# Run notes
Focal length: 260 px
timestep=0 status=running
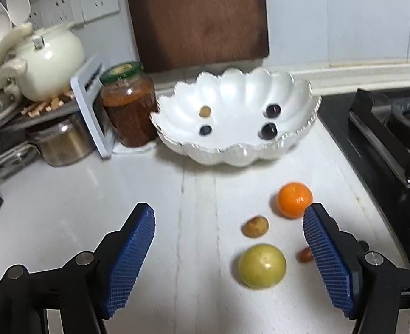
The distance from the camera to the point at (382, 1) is forty-one centimetres.
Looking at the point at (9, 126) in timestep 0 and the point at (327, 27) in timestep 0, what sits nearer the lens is the point at (9, 126) in timestep 0.
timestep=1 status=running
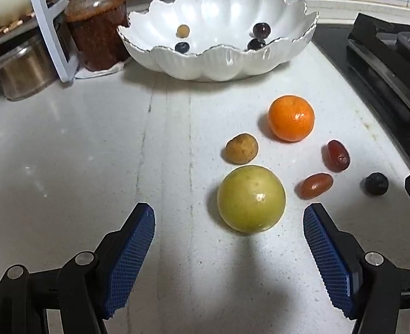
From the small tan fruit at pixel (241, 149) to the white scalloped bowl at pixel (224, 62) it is ten centimetres.
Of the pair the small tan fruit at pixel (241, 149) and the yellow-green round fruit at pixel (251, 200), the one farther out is the small tan fruit.
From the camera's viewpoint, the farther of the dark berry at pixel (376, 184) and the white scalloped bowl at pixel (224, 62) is the white scalloped bowl.
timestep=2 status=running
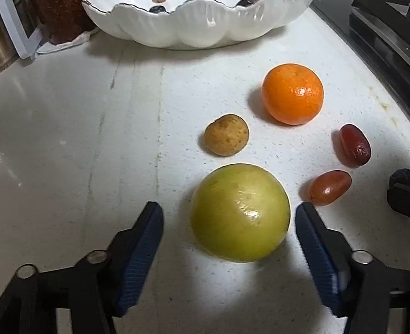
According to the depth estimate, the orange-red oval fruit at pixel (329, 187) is fourteen centimetres from the camera.
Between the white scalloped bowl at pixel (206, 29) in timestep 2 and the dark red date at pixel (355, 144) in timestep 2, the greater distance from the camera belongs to the white scalloped bowl.
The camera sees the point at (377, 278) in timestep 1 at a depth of six centimetres.
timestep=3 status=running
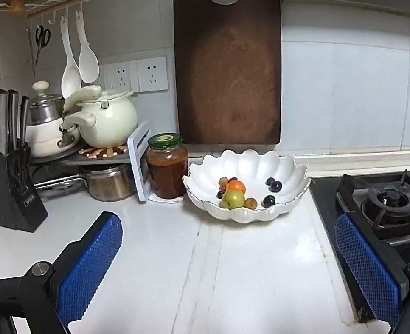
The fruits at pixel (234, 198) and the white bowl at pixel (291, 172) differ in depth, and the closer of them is the fruits.
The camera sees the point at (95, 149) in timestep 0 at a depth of fifty-two centimetres.
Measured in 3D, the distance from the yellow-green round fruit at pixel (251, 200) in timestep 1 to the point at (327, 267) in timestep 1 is eight centimetres.
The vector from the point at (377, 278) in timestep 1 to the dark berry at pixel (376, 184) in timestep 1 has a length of fifteen centimetres.
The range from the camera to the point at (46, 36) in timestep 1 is twenty-nine centimetres.
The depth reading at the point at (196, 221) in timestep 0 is thirty-four centimetres.
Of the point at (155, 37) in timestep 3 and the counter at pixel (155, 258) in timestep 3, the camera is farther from the point at (155, 37) in timestep 3.
